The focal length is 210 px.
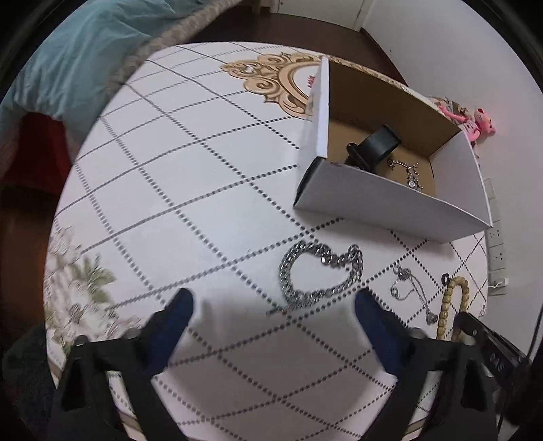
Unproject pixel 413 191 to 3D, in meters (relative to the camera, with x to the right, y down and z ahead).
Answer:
(0.083, -0.023, 0.102)

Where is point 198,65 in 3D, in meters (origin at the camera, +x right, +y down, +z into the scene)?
(-0.103, -0.226, 0.205)

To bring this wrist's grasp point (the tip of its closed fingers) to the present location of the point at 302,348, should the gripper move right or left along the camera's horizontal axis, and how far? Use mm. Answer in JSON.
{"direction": "right", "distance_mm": 22}

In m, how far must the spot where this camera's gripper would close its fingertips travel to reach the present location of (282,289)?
0.019

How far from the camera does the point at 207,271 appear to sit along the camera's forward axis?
14.3 centimetres

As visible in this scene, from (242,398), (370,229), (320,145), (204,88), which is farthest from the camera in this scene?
(204,88)

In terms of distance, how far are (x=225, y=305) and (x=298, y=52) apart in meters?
0.355

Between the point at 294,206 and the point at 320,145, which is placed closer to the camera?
the point at 320,145

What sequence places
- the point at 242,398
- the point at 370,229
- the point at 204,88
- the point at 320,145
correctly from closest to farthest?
the point at 320,145 < the point at 242,398 < the point at 370,229 < the point at 204,88

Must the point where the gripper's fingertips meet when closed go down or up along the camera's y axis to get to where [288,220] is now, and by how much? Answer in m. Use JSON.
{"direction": "up", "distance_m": 0.042}

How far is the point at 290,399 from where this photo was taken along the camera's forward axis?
0.403ft

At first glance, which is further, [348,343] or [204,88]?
[204,88]

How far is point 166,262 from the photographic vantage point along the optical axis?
141 millimetres

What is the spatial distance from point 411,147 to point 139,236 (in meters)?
0.299

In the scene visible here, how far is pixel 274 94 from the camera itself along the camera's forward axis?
0.198 m

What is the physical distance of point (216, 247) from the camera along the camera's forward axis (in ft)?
0.487

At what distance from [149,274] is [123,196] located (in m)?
0.076

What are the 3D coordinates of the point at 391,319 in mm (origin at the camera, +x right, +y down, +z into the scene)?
(53, 40, 77)

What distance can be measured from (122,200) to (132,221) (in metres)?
0.025

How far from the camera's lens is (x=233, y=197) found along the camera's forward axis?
0.160 m

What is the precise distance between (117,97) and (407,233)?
1.275 ft

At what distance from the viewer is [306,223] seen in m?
0.162

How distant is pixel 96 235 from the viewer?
0.136 meters

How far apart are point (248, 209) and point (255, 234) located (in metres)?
0.020

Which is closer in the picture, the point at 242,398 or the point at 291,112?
the point at 242,398

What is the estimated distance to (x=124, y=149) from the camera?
0.160 m

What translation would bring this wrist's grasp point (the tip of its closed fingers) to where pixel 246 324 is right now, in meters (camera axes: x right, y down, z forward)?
(-0.019, 0.032, 0.006)
